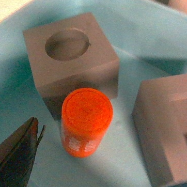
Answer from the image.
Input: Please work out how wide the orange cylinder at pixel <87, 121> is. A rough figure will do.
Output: About 0.04 m
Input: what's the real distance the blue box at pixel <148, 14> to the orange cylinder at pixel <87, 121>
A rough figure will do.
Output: About 0.16 m
